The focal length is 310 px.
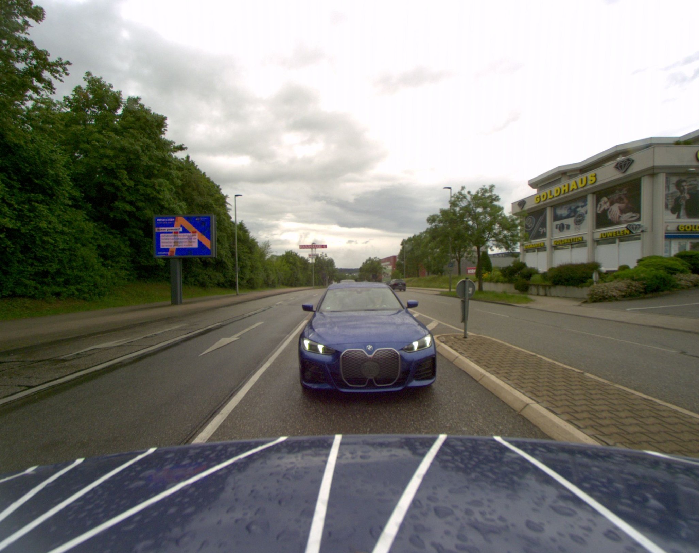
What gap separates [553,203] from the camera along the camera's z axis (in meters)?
33.1

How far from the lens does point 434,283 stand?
168 ft

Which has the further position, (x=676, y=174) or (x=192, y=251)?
(x=676, y=174)

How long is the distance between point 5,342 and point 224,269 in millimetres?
30625

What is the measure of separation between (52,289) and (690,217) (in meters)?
41.6

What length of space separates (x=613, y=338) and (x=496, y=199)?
16467mm

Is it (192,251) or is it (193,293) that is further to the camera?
(193,293)

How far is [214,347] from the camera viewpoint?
7852mm

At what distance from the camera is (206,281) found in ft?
112

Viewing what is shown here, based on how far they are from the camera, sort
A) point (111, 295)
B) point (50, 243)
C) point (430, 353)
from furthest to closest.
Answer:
1. point (111, 295)
2. point (50, 243)
3. point (430, 353)

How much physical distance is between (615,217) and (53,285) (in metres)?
39.8

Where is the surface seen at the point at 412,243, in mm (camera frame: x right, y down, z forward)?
(14735, -7837, 74380)

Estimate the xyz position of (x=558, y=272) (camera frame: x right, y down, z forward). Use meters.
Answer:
(16.22, -0.30, 24.76)

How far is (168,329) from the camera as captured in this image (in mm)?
11128

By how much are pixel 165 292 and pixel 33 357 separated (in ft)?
66.6

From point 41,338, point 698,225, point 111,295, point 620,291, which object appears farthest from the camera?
point 698,225

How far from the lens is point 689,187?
2361cm

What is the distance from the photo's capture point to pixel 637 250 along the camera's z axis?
81.4 feet

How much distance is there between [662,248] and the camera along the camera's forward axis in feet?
76.0

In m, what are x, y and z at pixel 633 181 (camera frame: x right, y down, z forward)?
(22.17, -7.38, 25.16)

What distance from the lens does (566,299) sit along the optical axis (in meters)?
20.9

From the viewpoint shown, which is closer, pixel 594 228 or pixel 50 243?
pixel 50 243

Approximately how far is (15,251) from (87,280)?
382 centimetres
